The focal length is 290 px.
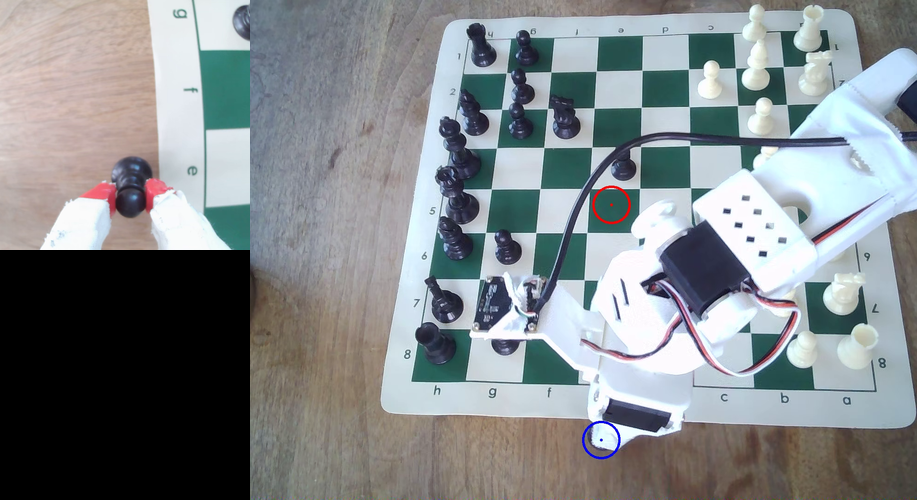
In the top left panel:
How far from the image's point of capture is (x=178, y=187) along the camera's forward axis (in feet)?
0.433

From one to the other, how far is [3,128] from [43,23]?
62mm

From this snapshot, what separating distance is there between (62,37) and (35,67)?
0.022 metres

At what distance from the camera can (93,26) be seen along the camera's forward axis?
0.438ft

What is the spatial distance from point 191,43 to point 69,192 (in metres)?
0.096

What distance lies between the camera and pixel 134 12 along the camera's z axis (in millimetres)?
129

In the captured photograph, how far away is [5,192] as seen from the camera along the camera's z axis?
5.99 inches

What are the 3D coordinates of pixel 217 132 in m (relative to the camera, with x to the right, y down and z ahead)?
(0.043, 0.003, 0.126)

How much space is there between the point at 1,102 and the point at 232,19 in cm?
13.0

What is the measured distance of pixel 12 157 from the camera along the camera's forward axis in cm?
14.9

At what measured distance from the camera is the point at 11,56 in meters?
0.143

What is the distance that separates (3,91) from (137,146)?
80 mm

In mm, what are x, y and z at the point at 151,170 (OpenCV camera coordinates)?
(12, 21, 128)

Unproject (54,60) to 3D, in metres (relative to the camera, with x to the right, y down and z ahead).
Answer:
(-0.036, -0.033, 0.139)

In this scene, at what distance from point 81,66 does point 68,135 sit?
3.5cm

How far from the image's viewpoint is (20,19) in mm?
141

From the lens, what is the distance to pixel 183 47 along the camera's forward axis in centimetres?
12.6

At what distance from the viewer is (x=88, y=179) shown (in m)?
0.141
